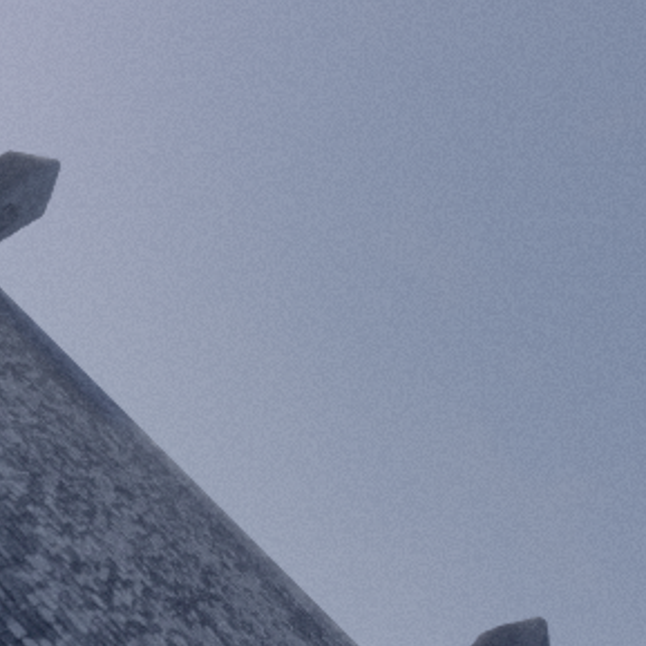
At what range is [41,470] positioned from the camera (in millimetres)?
13605

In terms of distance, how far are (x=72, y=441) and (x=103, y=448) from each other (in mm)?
929

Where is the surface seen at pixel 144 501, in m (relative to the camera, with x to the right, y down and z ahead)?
(-4.06, 4.04, 15.32)

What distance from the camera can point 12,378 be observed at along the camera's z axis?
52.3ft

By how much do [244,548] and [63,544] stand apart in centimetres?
550

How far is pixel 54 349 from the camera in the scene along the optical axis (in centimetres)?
1880

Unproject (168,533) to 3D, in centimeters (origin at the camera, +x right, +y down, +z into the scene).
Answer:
(-343, 464, 1492)

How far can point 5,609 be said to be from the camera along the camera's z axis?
9.94 metres

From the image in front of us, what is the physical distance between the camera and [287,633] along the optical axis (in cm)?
1476

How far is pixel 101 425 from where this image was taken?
17.0 meters

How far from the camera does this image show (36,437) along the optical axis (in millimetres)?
14538

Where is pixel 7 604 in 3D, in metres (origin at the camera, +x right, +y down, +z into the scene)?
(-4.90, 4.34, 10.04)

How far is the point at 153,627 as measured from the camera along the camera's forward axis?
11.8 m

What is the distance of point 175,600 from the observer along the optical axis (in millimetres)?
12954

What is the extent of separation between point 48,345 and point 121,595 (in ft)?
29.1
